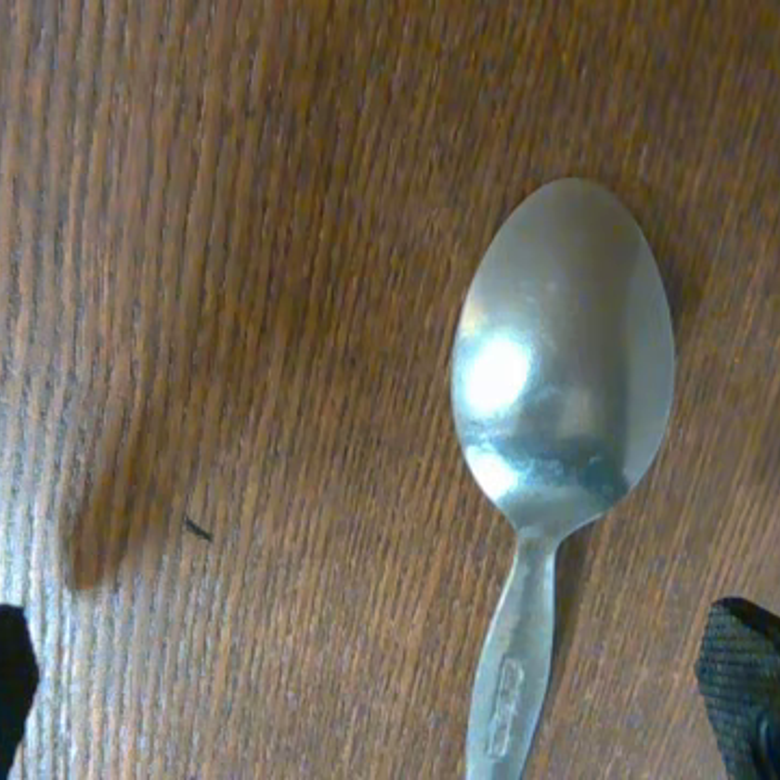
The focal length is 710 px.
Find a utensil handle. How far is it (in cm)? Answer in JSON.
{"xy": [512, 668], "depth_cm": 11.6}
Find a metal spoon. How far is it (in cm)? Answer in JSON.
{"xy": [566, 334], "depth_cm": 9.3}
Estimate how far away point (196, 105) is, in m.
0.087
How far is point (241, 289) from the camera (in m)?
0.095
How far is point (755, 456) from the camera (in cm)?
11.4
